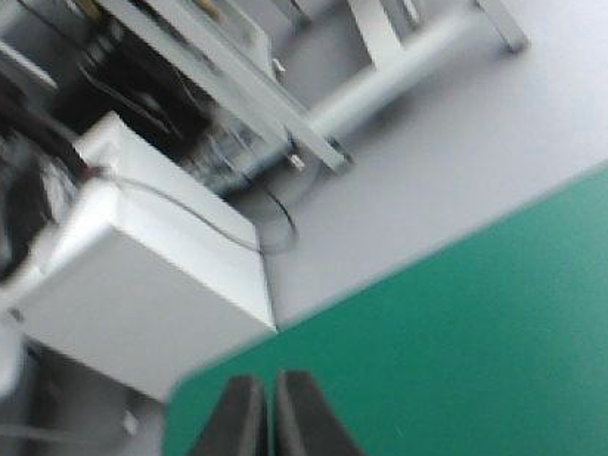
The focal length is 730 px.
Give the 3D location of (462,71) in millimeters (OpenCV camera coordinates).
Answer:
(426, -422, 2013)

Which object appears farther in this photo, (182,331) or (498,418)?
(182,331)

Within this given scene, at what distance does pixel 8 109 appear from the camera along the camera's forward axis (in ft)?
5.596

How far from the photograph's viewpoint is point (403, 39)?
7.762ft

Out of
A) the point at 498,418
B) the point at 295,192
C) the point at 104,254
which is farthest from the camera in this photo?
the point at 295,192

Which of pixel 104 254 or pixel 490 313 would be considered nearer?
pixel 490 313

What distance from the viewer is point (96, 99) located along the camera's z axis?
7.211 feet

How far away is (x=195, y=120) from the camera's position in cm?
232.5

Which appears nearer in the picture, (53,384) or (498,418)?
(498,418)

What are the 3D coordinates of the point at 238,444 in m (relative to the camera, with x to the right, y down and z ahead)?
(-0.008, 0.027, 0.091)

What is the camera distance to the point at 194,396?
2.367 ft

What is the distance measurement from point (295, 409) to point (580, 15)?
1939mm

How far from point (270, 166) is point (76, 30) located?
0.719 metres

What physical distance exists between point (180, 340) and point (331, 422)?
177.6 cm

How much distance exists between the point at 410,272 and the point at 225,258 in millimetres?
1291

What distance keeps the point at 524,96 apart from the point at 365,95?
0.473 m

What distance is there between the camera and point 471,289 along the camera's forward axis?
0.569 m

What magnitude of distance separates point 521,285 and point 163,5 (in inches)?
46.40

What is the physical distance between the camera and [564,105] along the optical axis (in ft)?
5.546

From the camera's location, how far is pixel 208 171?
237.2 cm

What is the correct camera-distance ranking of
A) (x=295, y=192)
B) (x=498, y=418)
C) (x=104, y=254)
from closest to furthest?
(x=498, y=418) → (x=104, y=254) → (x=295, y=192)

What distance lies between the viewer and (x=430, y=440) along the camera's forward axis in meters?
0.517

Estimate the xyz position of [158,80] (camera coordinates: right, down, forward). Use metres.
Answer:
(-0.442, -0.450, 2.204)
